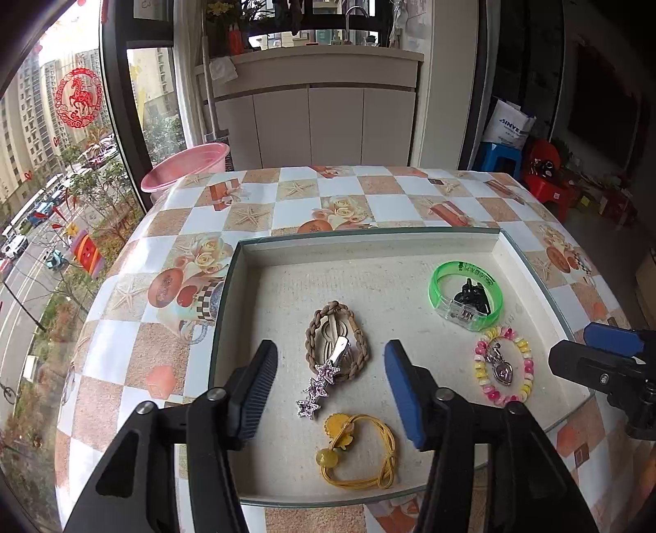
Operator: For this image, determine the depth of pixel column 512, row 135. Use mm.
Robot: 1041 millimetres.
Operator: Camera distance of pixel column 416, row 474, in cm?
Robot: 12.1 centimetres.
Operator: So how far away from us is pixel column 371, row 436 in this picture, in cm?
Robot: 14.2 centimetres.
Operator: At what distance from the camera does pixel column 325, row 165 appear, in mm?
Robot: 1376 millimetres.
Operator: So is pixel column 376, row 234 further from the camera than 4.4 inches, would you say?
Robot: Yes.
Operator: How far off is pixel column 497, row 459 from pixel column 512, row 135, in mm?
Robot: 1711 millimetres.
